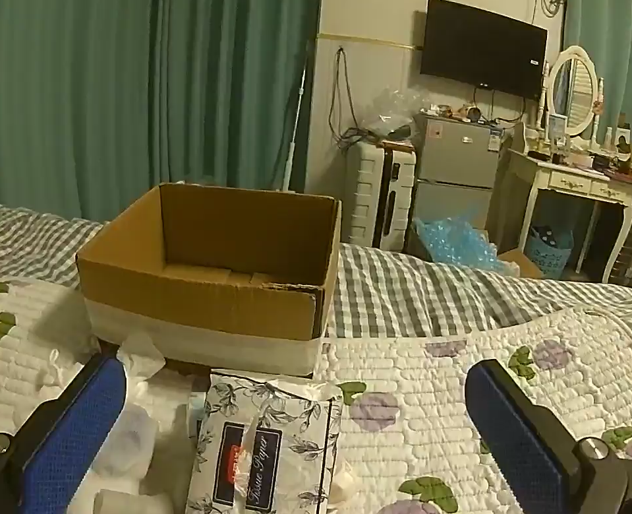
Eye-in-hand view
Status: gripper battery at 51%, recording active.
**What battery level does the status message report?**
51%

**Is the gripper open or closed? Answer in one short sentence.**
The gripper is open.

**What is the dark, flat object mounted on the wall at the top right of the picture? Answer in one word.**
Television

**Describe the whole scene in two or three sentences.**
An open cardboard box and a floral pack of tissue paper sit on a bed with a quilted, flower-patterned cover and a checked cloth. Behind the bed are green curtains, a pale suitcase, a small fridge, a wall-mounted screen and a white dressing table with a mirror. Two blue-padded gripper fingers reach in from the bottom corners.

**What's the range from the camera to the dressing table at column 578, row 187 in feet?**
About 5.5 ft

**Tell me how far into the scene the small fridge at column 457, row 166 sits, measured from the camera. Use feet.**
About 5.7 ft

